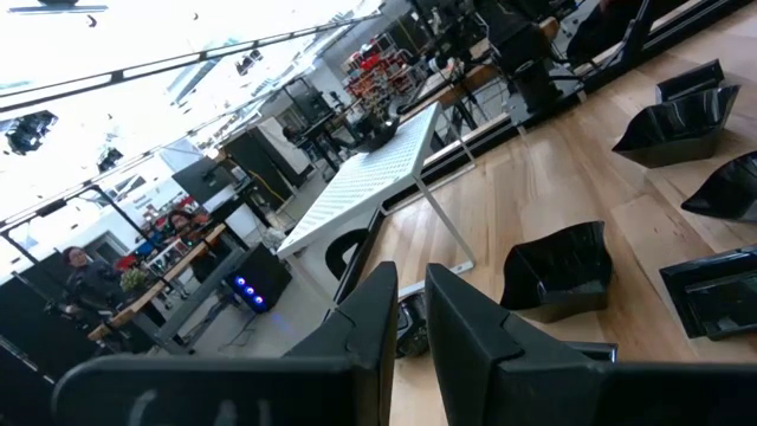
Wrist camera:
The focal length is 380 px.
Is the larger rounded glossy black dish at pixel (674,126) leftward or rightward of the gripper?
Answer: Right.
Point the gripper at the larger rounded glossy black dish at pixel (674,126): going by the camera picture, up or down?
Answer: Up.
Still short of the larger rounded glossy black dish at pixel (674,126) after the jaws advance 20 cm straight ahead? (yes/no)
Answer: Yes.
